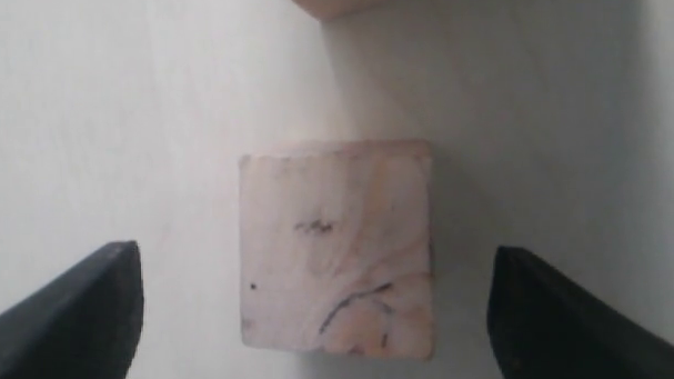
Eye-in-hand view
Range to the smallest cube seen at (337, 280)?
A. 0.05 metres
B. 0.07 metres
C. 0.11 metres
=> C. 0.11 metres
